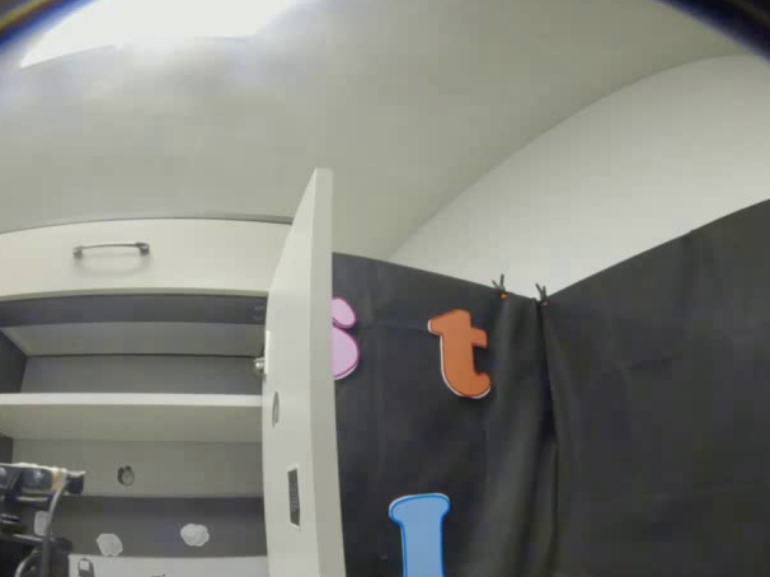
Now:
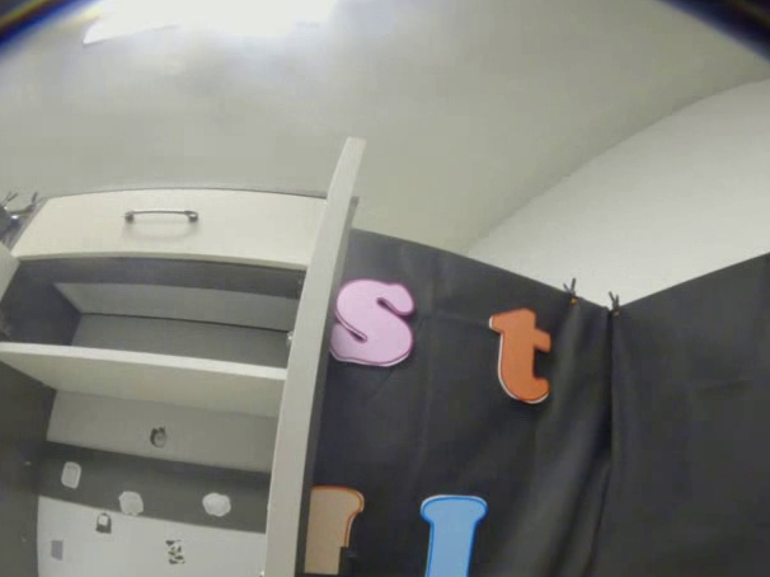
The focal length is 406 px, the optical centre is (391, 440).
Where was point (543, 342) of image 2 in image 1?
[480, 339]
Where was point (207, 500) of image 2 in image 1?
[185, 531]
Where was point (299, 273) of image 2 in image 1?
[257, 299]
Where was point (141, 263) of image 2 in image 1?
[95, 300]
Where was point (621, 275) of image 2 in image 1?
[544, 267]
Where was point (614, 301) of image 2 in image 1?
[541, 293]
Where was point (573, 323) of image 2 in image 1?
[505, 318]
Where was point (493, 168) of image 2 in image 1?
[410, 172]
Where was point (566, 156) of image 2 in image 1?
[481, 156]
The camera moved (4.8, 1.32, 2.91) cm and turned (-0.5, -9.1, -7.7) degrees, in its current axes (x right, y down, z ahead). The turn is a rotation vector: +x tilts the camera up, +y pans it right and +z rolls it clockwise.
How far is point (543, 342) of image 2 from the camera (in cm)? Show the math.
Same point in image 1: (480, 339)
Lens distortion: too large to triangulate
Estimated depth ≈ 94.3 cm
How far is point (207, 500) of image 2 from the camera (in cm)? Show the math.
Same point in image 1: (185, 531)
Lens distortion: too large to triangulate
Estimated depth ≈ 68.7 cm
